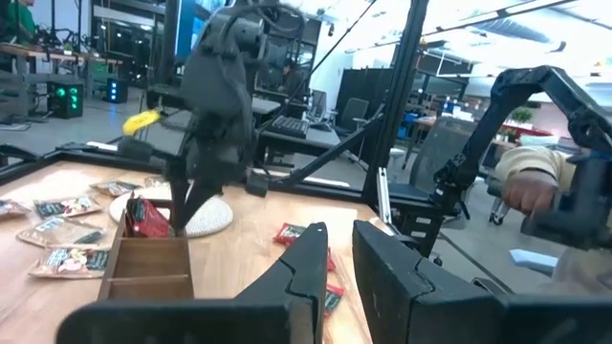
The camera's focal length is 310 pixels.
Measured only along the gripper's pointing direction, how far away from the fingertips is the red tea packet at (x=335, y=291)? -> Approx. 9.6 inches.
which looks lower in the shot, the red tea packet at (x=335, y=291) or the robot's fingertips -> The red tea packet at (x=335, y=291).
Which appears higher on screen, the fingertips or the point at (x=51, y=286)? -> The fingertips.
